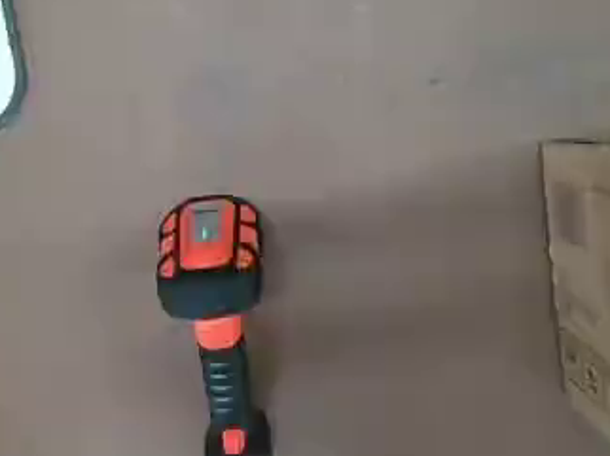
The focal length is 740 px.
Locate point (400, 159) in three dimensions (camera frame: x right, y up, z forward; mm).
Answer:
(68, 48, 542)

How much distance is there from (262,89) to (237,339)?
18.0 centimetres

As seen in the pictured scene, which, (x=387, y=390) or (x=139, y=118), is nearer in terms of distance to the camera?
(x=139, y=118)

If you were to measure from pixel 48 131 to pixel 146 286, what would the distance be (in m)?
0.14

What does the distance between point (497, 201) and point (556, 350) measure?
0.410ft

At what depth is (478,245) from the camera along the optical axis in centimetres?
55.3

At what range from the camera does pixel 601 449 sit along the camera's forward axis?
0.58 metres

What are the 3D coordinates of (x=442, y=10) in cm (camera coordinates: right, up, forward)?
(9.3, 15.0, 52.7)

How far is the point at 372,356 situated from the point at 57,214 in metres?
0.26

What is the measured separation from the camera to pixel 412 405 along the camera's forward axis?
57.1 cm

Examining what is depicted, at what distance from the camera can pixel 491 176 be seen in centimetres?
54.6

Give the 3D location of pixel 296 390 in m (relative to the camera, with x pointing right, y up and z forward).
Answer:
(-0.007, -0.127, 0.565)

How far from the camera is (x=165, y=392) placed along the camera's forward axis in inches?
22.12

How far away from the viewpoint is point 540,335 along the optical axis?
22.29 inches

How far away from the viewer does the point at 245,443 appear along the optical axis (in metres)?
0.50

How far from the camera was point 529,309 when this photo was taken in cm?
56.3

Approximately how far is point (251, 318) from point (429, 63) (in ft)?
0.74

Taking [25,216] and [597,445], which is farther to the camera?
[597,445]

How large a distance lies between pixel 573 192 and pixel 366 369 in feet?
0.64

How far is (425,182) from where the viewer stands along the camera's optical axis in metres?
0.55

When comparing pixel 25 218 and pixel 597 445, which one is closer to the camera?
pixel 25 218
